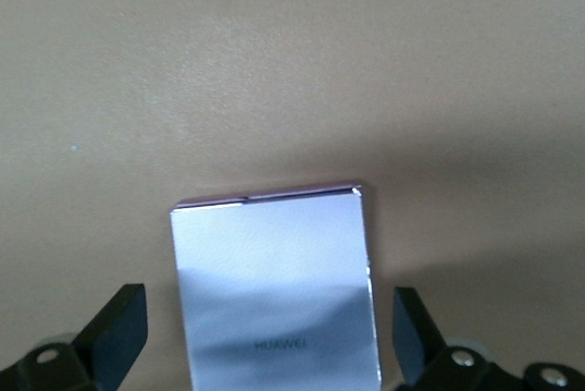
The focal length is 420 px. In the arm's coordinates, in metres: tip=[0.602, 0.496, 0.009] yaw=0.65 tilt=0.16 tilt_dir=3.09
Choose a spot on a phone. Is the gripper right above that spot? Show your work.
Phone: pixel (273, 263)
Where the gripper would land: (274, 297)
Gap right in the image ≈ 0.001 m
Gap up in the image ≈ 0.016 m
Image right, in the arm's axes = (cos(yaw), sin(yaw)) = (cos(0.65), sin(0.65)) = (0.796, 0.605)
Image up, in the arm's axes = (-sin(yaw), cos(yaw)) = (-0.605, 0.796)
Move = gap right * image right + gap up * image up = 0.001 * (0.796, 0.605) + 0.016 * (-0.605, 0.796) = (-0.009, 0.013) m
Goal = tip + move = (0.602, 0.496) + (-0.009, 0.013) = (0.593, 0.509) m
Distance to move = sqrt((-0.009)^2 + 0.013^2) = 0.016 m
Lined up (within 0.02 m)? 0.016 < 0.02, so yes
